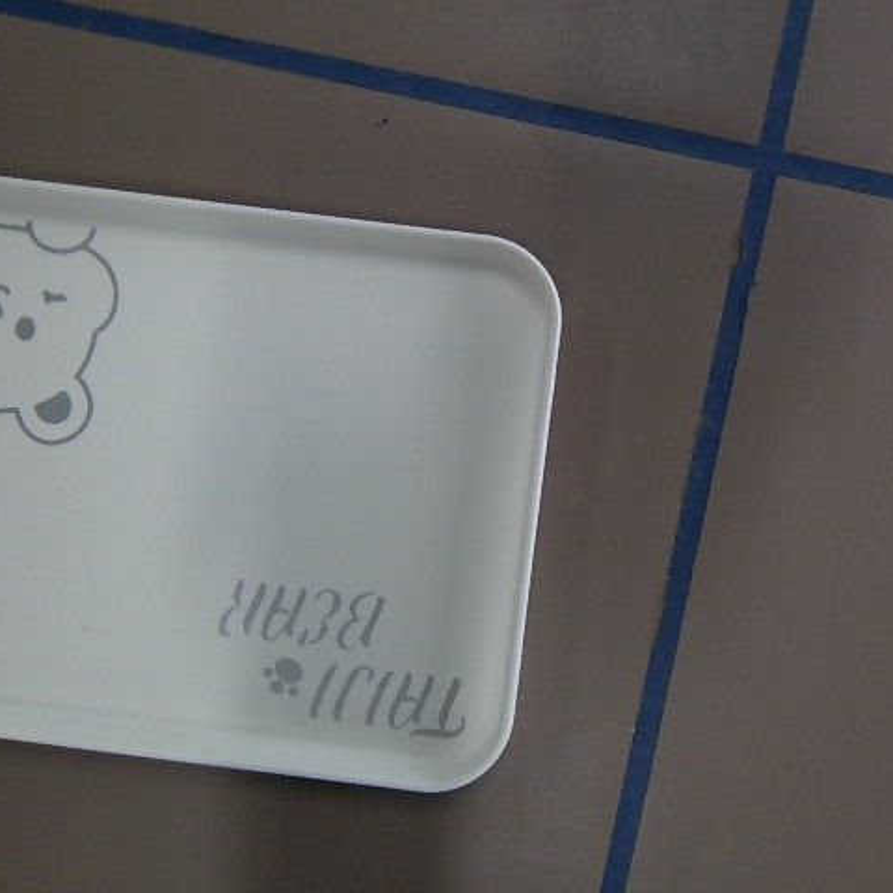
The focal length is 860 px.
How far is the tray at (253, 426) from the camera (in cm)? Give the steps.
Actual size ≈ 22.6 cm
Edge pixels: (200, 762), (266, 210)
Size in pixels = √((266 − 200)² + (762 − 210)²) = 556 px
Depth = focal length × actual size ÷ size in pixels = 860 × 22.6 ÷ 556 = 35.0 cm
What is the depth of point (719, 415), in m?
0.356
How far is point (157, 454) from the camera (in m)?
0.353
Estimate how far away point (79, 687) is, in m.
0.352
